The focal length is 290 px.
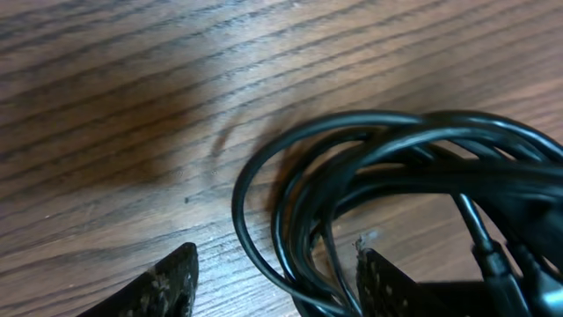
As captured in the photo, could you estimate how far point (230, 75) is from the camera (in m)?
0.111

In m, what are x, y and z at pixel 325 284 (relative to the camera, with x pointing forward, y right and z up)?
(0.139, 0.021, -0.061)

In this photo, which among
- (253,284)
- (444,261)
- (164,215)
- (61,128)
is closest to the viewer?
(61,128)

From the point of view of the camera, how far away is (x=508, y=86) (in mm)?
168

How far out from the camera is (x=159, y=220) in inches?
4.63

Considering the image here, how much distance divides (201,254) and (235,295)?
31 millimetres

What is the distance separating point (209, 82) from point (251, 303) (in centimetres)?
11.1

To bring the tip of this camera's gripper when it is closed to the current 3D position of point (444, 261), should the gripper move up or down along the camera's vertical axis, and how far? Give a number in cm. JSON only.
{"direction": "down", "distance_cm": 3.7}

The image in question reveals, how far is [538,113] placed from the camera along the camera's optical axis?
186 millimetres

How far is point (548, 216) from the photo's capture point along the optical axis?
84 millimetres

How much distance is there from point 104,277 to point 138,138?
60mm

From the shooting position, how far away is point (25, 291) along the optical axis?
107mm

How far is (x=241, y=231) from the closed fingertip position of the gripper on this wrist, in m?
0.034

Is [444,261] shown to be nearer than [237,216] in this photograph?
No

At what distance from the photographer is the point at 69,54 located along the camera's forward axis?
92 mm

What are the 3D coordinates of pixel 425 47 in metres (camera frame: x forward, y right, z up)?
(0.140, 0.070, 0.055)

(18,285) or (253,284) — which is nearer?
(18,285)

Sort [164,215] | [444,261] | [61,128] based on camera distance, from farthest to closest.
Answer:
[444,261] → [164,215] → [61,128]

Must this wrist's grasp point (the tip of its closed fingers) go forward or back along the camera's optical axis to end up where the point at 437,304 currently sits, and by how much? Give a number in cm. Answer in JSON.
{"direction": "back", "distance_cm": 3.6}

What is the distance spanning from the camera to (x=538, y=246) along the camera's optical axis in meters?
0.086

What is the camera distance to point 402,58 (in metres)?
0.137

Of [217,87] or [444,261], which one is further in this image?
[444,261]

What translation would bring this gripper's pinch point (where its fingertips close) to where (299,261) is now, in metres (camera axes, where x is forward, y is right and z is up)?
(0.035, 0.009, -0.013)

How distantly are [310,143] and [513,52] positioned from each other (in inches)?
5.29

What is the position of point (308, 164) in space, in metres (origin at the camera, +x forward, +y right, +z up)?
(0.131, 0.012, -0.002)

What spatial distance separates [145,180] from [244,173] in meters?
0.039

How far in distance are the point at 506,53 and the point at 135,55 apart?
0.623 feet
